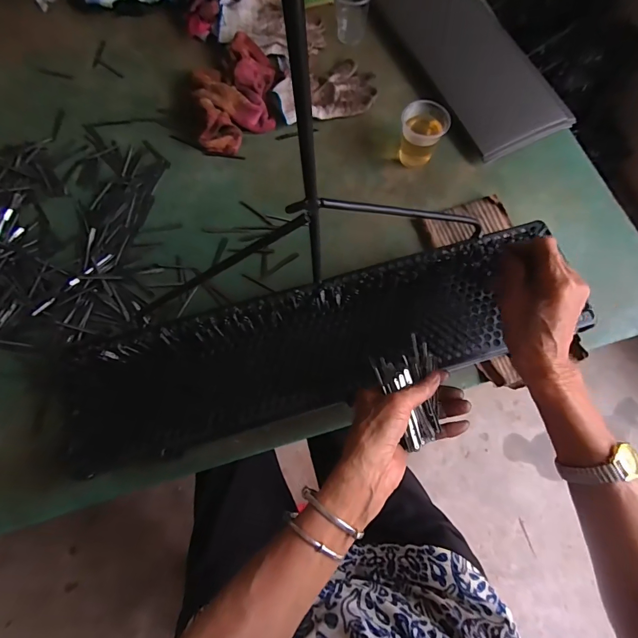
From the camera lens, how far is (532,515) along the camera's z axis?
0.98 metres

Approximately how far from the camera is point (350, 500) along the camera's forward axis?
0.999 feet

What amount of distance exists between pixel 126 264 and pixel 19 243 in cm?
15.4

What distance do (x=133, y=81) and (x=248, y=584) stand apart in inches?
29.64

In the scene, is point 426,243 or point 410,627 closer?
point 410,627

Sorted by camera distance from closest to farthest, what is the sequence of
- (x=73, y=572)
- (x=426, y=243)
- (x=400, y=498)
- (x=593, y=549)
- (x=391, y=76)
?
(x=593, y=549)
(x=400, y=498)
(x=426, y=243)
(x=391, y=76)
(x=73, y=572)

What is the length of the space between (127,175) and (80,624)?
104.6 centimetres

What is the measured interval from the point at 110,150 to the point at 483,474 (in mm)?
1118

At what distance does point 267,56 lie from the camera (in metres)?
0.65

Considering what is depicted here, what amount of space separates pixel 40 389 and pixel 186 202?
0.32 meters

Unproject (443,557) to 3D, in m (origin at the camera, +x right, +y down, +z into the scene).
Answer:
(0.145, 0.277, 0.435)

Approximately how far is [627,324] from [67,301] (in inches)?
29.62

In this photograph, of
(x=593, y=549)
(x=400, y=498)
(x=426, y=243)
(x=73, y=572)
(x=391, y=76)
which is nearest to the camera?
(x=593, y=549)

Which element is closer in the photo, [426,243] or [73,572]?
[426,243]

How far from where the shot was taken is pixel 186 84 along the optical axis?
0.59 m

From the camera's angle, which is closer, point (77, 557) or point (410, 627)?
point (410, 627)

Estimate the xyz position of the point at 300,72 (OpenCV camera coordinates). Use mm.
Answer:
(-10, -129, 196)

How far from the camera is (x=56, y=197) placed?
566 millimetres

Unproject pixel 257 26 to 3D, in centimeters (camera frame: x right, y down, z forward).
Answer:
(-10.9, -51.5, 65.9)

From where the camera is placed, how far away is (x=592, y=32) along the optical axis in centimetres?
90.9

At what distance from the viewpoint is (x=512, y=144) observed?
576 mm

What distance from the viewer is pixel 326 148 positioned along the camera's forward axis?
1.961 ft

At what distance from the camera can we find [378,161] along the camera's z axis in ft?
1.97
